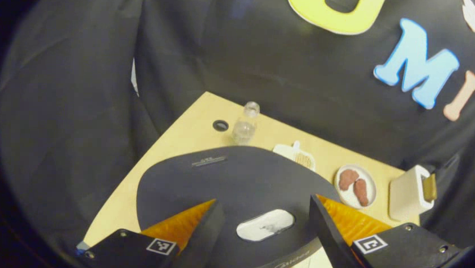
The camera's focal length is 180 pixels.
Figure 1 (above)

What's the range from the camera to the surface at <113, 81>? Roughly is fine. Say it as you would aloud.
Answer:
sixty-one centimetres
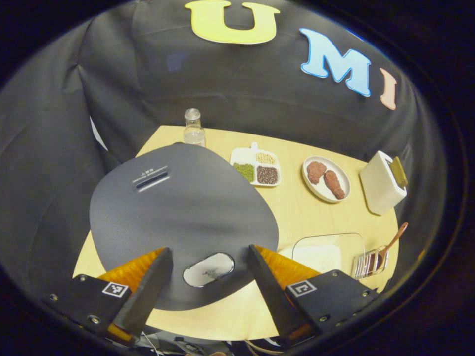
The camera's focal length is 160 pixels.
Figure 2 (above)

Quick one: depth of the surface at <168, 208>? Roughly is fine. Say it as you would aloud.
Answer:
eighteen centimetres
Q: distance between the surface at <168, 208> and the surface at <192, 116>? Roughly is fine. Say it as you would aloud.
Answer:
twenty-nine centimetres
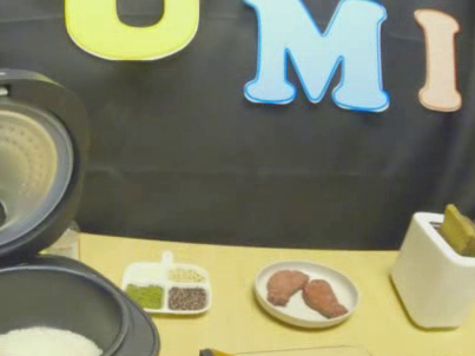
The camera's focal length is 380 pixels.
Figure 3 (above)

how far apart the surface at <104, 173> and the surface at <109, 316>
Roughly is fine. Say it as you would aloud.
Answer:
fifty-four centimetres
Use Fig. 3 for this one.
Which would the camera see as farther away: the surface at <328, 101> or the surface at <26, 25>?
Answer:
the surface at <328, 101>
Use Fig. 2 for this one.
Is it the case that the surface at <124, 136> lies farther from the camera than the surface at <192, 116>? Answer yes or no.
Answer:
yes
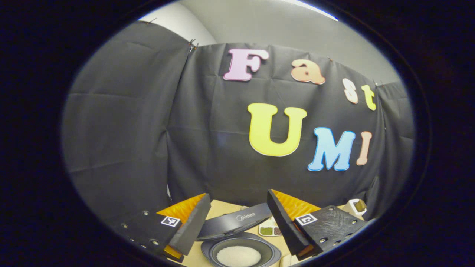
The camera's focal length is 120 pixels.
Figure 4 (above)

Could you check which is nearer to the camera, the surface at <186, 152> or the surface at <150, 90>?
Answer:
the surface at <150, 90>
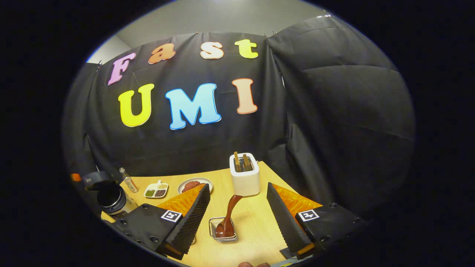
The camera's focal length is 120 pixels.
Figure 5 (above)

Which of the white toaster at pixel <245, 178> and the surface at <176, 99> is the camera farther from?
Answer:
the surface at <176, 99>
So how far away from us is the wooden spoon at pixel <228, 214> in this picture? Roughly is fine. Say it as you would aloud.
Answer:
twenty-eight centimetres
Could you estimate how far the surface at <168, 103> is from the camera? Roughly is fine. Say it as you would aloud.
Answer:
sixty-six centimetres
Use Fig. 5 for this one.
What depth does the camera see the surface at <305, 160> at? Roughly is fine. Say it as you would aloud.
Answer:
seventy-nine centimetres
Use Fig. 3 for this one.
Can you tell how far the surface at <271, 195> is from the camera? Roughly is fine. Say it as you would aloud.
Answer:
ninety-five centimetres
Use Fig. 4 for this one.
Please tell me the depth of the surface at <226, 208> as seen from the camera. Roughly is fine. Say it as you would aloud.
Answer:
sixty-six centimetres
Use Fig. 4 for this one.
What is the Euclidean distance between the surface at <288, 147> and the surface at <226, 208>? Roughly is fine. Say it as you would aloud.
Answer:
sixty-one centimetres
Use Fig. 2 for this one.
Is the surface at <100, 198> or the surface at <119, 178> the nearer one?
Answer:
the surface at <100, 198>
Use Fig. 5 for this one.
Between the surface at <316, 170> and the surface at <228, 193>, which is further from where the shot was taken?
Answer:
the surface at <316, 170>
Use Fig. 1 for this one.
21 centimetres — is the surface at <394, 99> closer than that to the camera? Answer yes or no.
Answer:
no
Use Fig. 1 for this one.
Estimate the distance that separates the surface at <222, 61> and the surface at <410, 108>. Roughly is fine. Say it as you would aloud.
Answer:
eighty-three centimetres
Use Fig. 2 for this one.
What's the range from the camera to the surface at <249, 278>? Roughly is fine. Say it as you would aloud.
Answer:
fourteen centimetres
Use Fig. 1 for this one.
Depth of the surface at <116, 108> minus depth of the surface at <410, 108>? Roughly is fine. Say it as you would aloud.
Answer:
twenty centimetres
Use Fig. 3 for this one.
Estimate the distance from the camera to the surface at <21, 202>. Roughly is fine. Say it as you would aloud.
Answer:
thirty-nine centimetres
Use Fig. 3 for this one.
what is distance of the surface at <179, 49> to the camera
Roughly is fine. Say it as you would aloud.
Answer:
eighty centimetres
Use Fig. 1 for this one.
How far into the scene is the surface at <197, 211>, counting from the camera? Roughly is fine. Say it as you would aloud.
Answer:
thirteen centimetres
